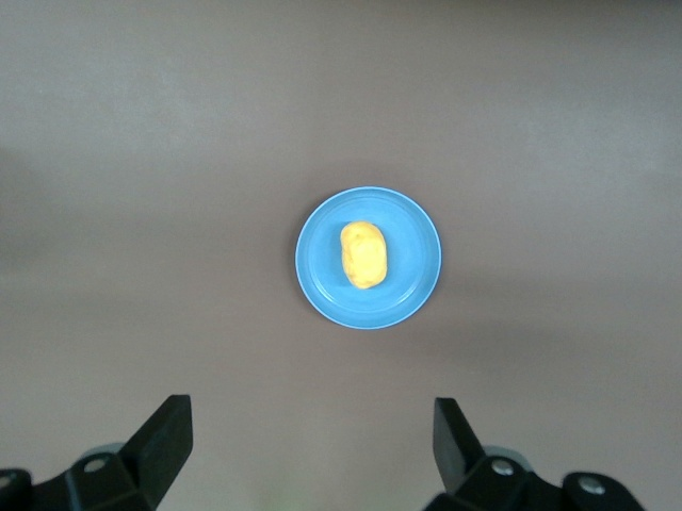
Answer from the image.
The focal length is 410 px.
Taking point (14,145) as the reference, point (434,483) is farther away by 116 millimetres.
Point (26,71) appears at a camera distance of 520 millimetres.
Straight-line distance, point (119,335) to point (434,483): 533 millimetres.
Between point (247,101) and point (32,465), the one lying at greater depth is point (32,465).
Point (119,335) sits 591 millimetres from the camera.
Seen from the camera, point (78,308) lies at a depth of 581 millimetres.
